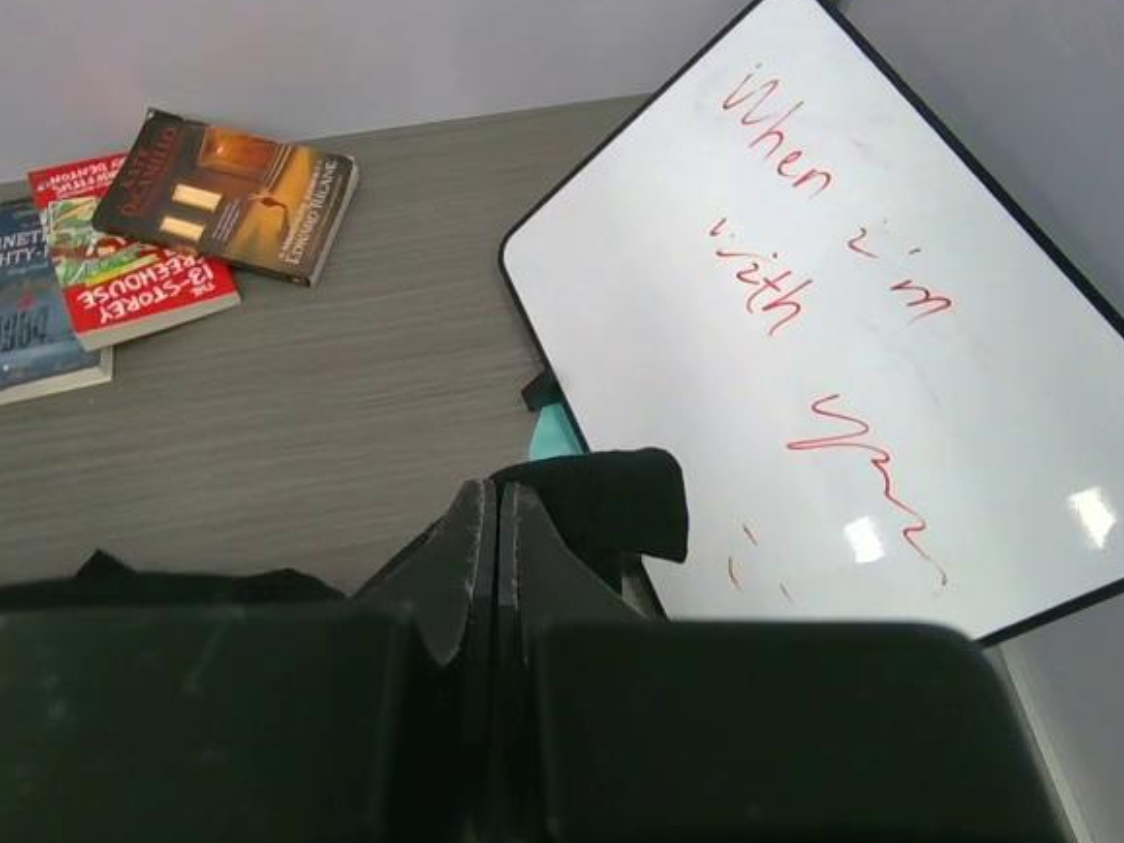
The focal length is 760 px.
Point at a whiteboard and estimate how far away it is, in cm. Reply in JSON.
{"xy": [780, 285], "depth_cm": 47.0}
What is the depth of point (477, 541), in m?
0.107
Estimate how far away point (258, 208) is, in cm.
66.3
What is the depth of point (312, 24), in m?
0.629
